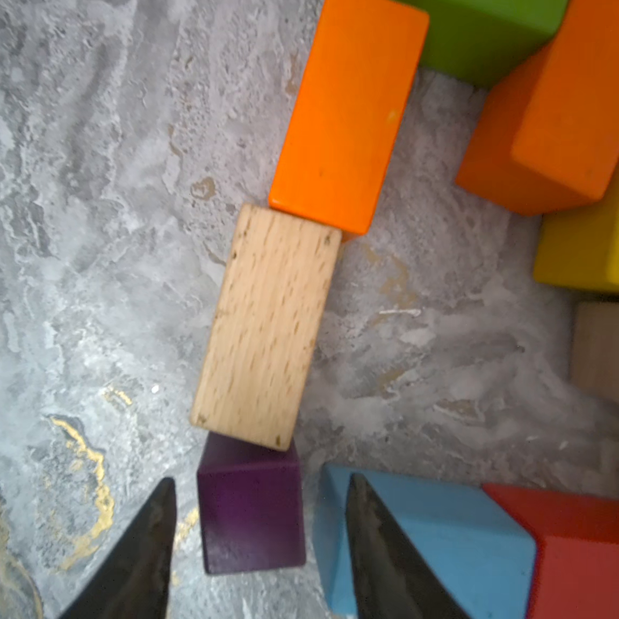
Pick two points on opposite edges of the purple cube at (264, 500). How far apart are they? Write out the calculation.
Actual span ≈ 2.8 cm
Edge pixels: (199, 504), (301, 498)
Apparent span = √((301 − 199)² + (504 − 498)²) = 102 px
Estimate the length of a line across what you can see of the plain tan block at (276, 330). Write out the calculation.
Actual span ≈ 2.8 cm
Edge pixels: (215, 315), (315, 340)
Apparent span = √((315 − 215)² + (340 − 315)²) = 103 px
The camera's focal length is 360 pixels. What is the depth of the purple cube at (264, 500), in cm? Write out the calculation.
Distance from the camera = focal length × actual span ÷ apparent span = 360 × 2.8 ÷ 102 = 9.9 cm
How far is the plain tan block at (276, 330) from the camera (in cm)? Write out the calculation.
Distance from the camera = focal length × actual span ÷ apparent span = 360 × 2.8 ÷ 103 = 9.8 cm
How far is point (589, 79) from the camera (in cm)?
9.8
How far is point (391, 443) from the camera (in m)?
0.130
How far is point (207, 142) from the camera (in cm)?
12.6
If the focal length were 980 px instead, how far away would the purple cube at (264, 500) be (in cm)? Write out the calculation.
Distance from the camera = focal length × actual span ÷ apparent span = 980 × 2.8 ÷ 102 = 26.9 cm
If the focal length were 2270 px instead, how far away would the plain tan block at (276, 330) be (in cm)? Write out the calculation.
Distance from the camera = focal length × actual span ÷ apparent span = 2270 × 2.8 ÷ 103 = 61.7 cm
